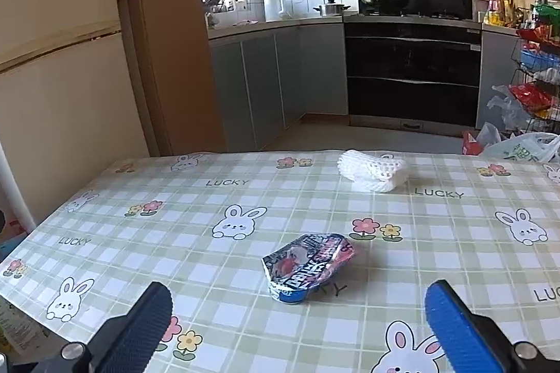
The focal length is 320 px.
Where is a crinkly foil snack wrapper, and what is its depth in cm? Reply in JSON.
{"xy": [308, 261], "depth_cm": 39.2}
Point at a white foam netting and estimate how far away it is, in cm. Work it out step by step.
Pixel: (372, 171)
Endpoints: (338, 168), (408, 177)
Span in the image = √((408 − 338)² + (177 − 168)²) = 71 px
Real span ≈ 13.1 cm
Depth = focal length × real span ÷ span in the image = 320 × 13.1 ÷ 71 = 59.0 cm
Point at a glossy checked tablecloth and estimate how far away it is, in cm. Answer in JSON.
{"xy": [248, 331], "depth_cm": 33.2}
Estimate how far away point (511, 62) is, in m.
1.496
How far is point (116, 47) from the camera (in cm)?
77.2
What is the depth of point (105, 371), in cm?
6.3
